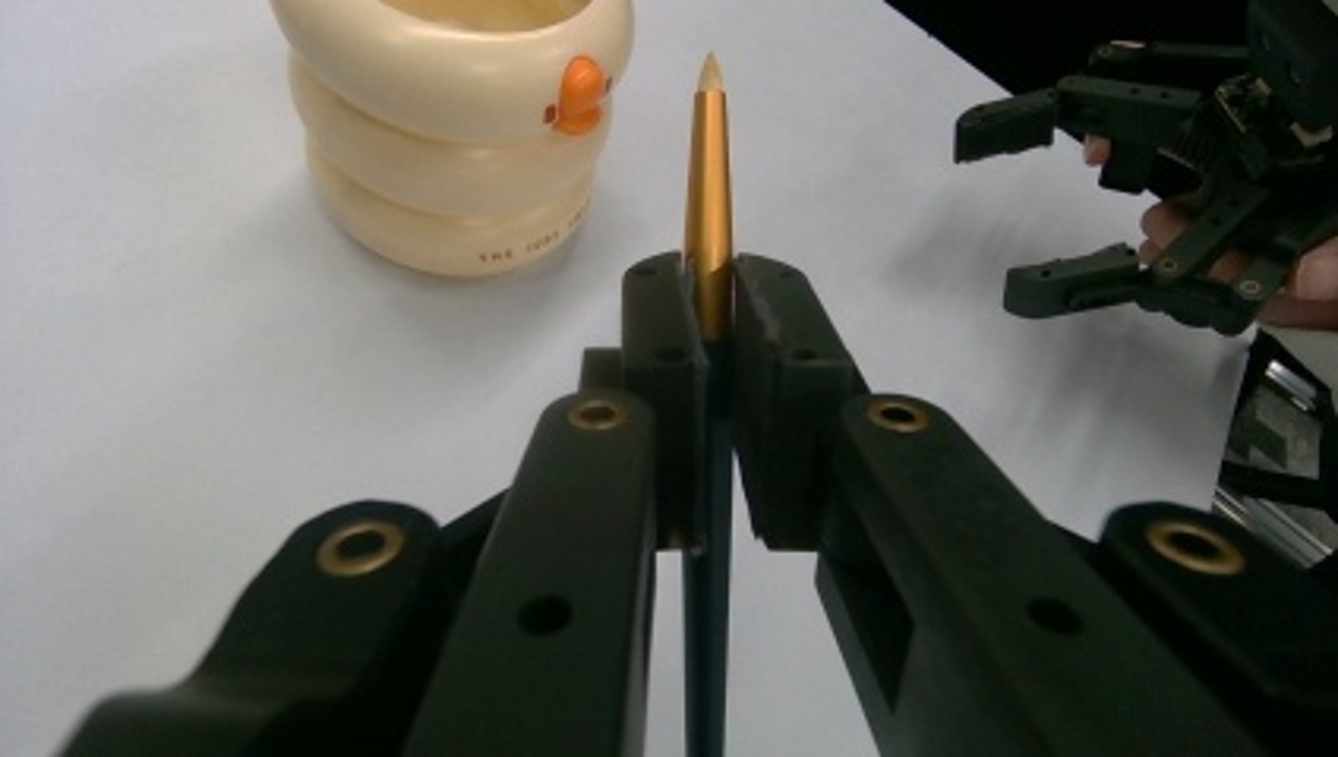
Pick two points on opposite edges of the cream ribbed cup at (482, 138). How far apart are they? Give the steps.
Physical size ≈ 9.2 cm
Opposite edges: (304, 138), (604, 138)
Apparent size = 604 - 304 = 300 px
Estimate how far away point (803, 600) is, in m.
0.235
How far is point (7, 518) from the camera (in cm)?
18.2
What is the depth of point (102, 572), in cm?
18.2
